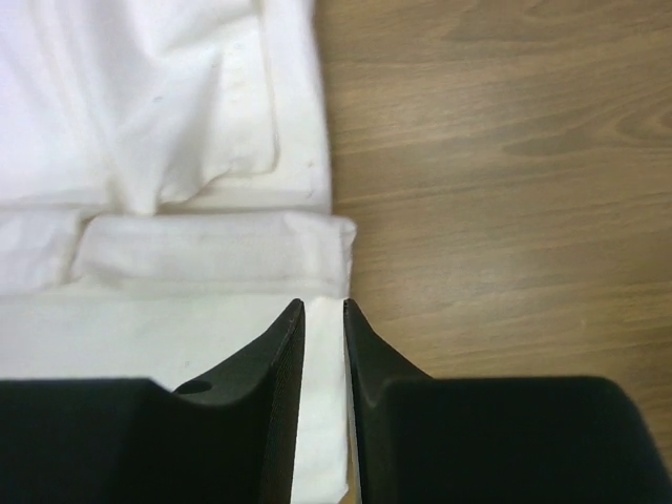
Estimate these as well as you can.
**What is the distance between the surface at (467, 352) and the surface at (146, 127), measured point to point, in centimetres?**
The distance is about 21.5 cm.

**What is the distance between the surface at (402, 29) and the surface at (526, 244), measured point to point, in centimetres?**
The distance is about 12.9 cm.

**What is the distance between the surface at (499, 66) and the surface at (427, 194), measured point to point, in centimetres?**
The distance is about 7.1 cm.

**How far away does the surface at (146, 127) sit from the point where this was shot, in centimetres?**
20.7 cm or so.

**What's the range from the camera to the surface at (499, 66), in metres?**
Its depth is about 0.202 m.

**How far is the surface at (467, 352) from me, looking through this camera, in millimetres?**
242 mm, roughly.

